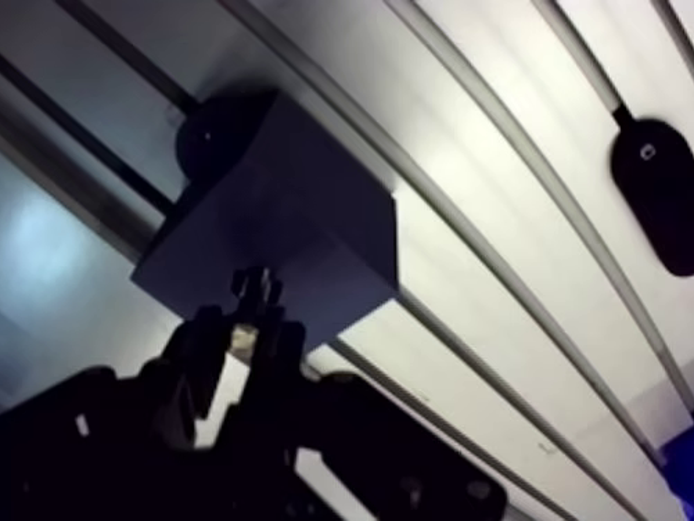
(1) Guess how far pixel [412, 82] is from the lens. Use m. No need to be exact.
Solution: 0.22 meters
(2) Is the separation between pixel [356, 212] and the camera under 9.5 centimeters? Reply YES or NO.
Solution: NO
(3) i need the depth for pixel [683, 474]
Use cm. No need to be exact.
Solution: 34 centimeters
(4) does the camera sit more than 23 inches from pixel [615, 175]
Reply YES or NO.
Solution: NO
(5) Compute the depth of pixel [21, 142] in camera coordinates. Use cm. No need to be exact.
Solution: 23 centimeters
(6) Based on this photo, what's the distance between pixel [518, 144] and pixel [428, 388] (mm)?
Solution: 161 millimeters
